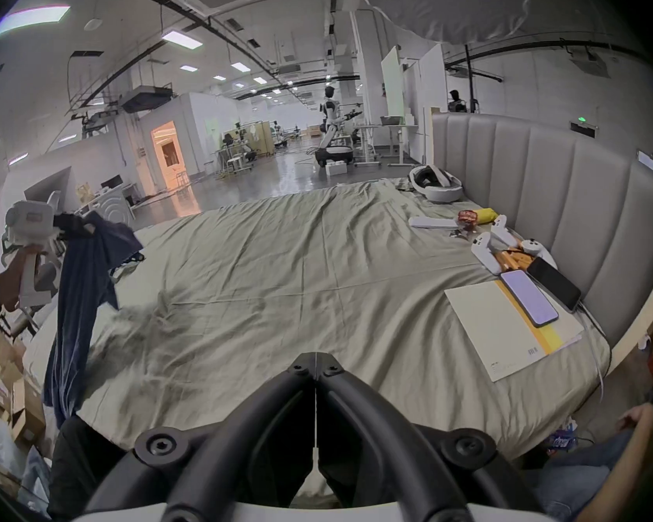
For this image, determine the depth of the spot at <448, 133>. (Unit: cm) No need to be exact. Approximately 78 cm.
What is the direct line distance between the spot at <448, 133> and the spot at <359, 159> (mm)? I get 3640 mm.
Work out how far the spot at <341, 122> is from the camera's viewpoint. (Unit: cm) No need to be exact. About 356 cm from the camera.
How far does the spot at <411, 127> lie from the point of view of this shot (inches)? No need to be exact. It's 132 in away.
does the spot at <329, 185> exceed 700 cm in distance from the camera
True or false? False.
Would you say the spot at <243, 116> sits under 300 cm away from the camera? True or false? False.
